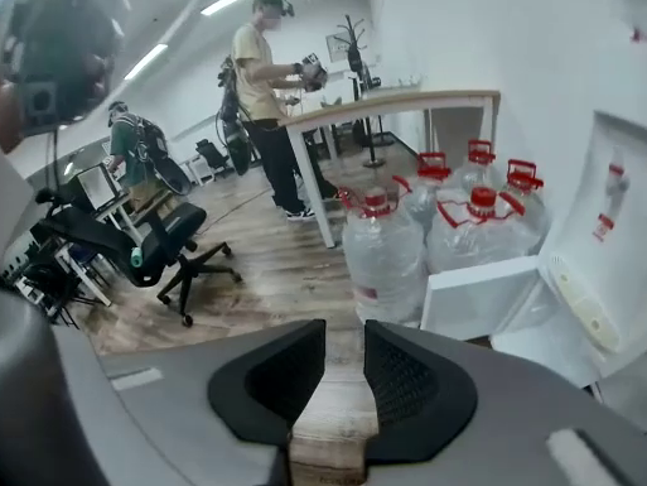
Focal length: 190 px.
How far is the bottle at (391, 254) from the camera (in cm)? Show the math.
Physical span ≈ 23.5 cm
Edge pixels: (346, 261), (424, 250)
Span in pixels = √((424 - 346)² + (261 - 250)²) = 79 px
Depth = focal length · physical span / span in pixels = 190 · 23.5 / 79 = 56.5 cm
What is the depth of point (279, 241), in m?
1.38
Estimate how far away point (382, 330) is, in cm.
9.3
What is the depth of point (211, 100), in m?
3.35
